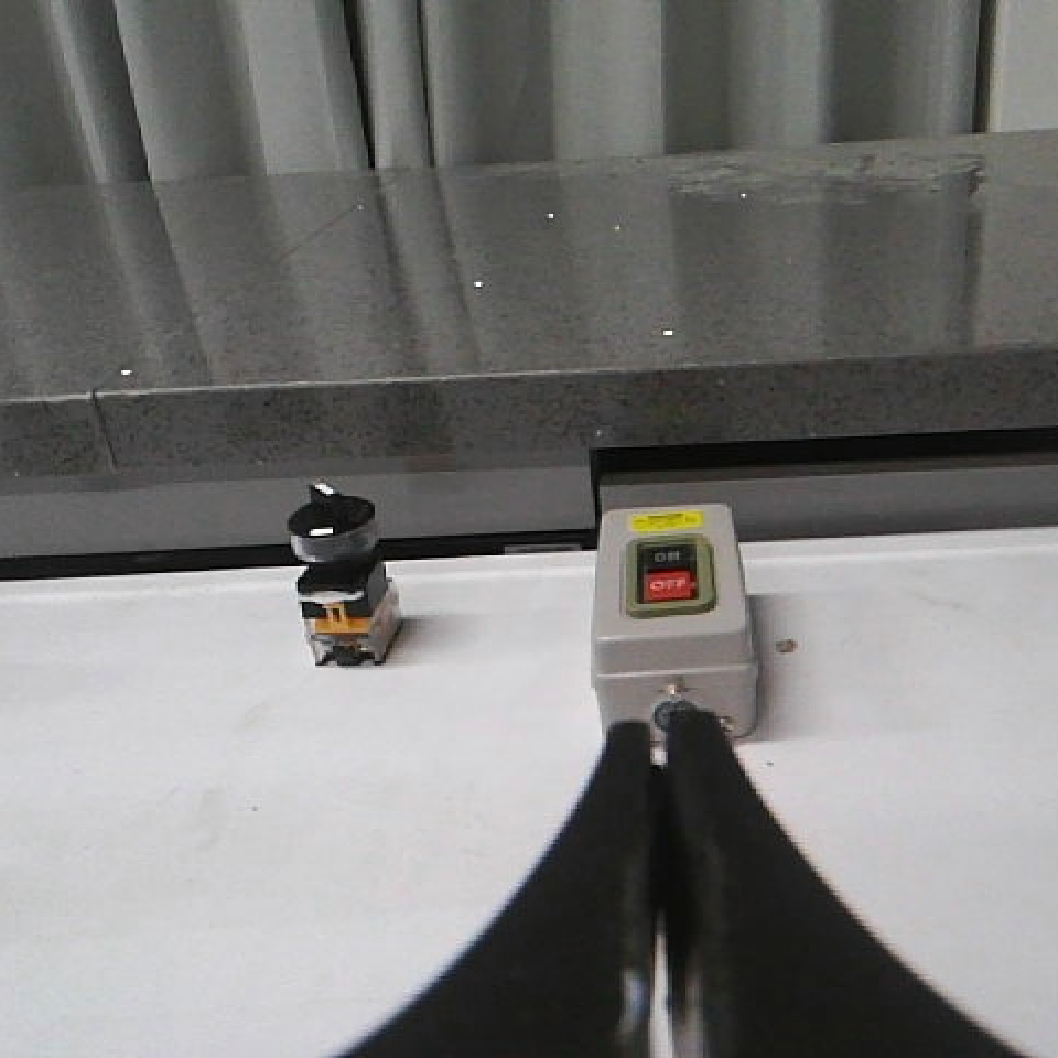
1. Would the grey switch box @ (x=671, y=633) make it through a 3 cm-wide passage?
nope
